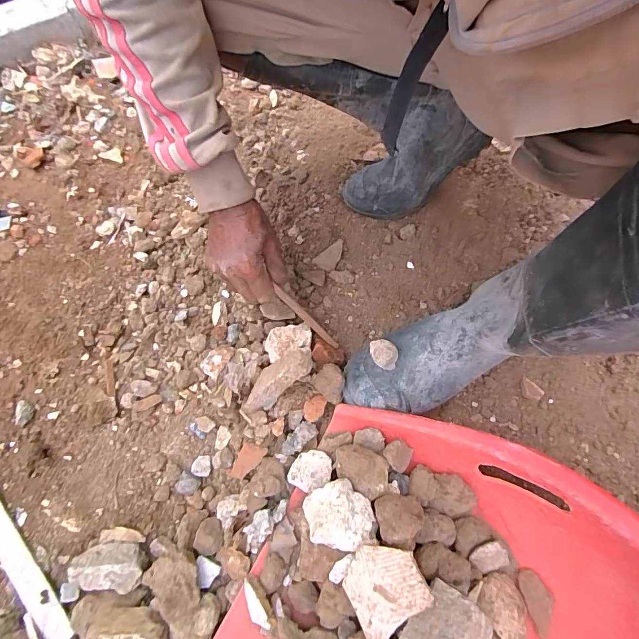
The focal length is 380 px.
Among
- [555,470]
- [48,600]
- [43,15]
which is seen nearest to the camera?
[555,470]

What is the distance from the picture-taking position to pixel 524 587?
1.304 ft

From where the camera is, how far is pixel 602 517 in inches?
12.67

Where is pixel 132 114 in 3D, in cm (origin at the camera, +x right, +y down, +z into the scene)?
(-37.9, -41.4, 77.4)

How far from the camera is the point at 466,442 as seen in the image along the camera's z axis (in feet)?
1.28

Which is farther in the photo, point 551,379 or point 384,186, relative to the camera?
point 384,186

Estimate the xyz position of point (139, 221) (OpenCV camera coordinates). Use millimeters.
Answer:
(-298, -163, 634)

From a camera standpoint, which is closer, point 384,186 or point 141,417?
point 141,417

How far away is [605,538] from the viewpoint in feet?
1.13

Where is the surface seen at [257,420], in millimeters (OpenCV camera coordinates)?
(-76, 125, 475)

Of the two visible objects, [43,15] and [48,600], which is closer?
[48,600]

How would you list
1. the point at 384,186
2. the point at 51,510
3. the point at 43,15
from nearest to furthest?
1. the point at 51,510
2. the point at 384,186
3. the point at 43,15

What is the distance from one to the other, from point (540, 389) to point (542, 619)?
24.8cm

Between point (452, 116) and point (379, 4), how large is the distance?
0.22 metres

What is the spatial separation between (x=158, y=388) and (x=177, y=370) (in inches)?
1.35

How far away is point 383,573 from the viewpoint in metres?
0.35

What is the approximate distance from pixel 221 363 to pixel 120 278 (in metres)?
0.24

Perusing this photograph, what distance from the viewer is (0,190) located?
27.29 inches

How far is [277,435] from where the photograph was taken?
46.8cm

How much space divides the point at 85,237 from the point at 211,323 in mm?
287

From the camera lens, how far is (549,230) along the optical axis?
1.976ft

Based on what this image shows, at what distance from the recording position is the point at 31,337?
0.57 m

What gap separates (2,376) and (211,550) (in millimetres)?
394
